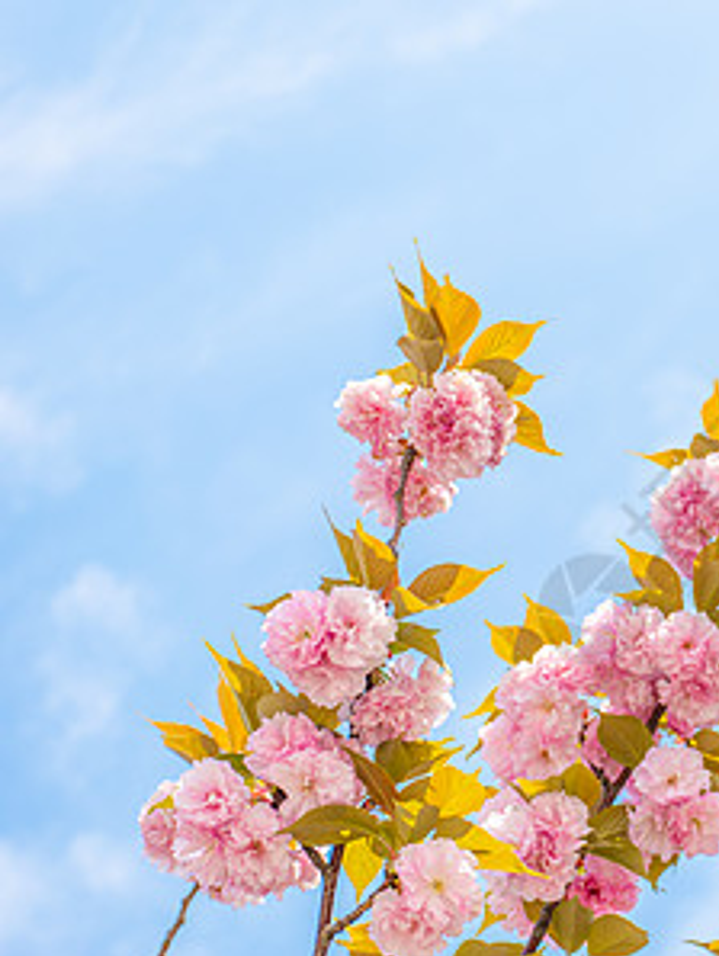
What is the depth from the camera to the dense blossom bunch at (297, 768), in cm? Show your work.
Opposite edges: (279, 713), (341, 805)
Actual size parallel to the image plane ≈ 5.2 cm
Size in the image = √((341 - 279)² + (805 - 713)²) = 111 px
Focal length ≈ 4820 px
Distance from the camera = focal length · actual size / size in the image = 4820 · 5.2 / 111 = 225.8 cm
